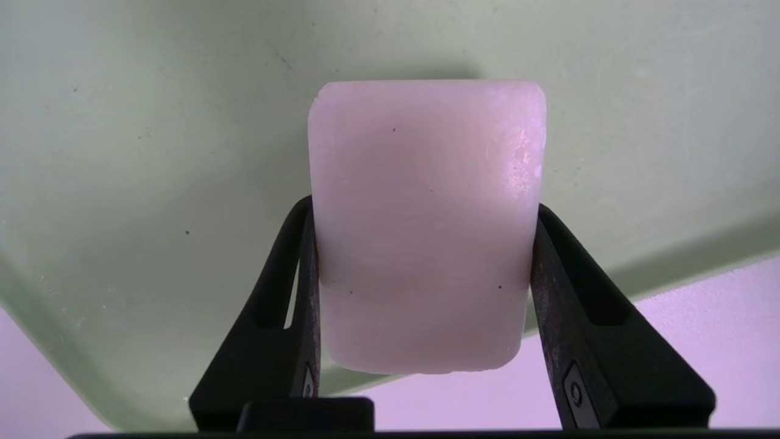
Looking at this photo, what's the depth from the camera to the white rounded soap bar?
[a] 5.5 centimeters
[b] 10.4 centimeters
[b]
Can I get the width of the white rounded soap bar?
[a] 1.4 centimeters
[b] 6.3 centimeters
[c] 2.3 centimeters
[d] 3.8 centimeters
[b]
